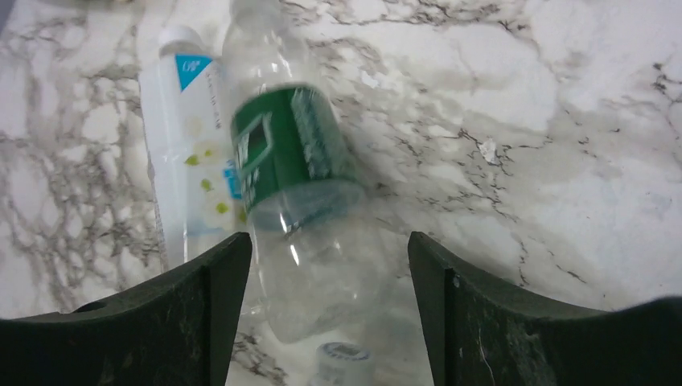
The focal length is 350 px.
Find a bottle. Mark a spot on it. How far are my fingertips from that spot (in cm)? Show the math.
Where the fingertips would meet: pixel (327, 238), depth ≈ 14.9 cm
Bottle: pixel (318, 247), depth ≈ 22.0 cm
Forward = object depth - fingertip depth = 22.0 - 14.9 = 7.1 cm
Right of the fingertips ≈ -0.9 cm
Down from the fingertips ≈ 1.4 cm
Straight-line distance = sqrt(forward^2 + right^2 + down^2) = sqrt(7.1^2 + (-0.9)^2 + 1.4^2) = 7.3 cm
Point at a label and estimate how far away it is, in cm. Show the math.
Pixel: (292, 152)
Edges: (236, 158), (337, 128)
Apparent size = sqrt((337 - 236)^2 + (158 - 128)^2) = 105 px
Physical size ≈ 5.3 cm
Depth = focal length * physical size / apparent size = 350 * 5.3 / 105 = 17.7 cm
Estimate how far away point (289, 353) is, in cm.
21.8
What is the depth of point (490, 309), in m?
0.07
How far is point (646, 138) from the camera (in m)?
0.16
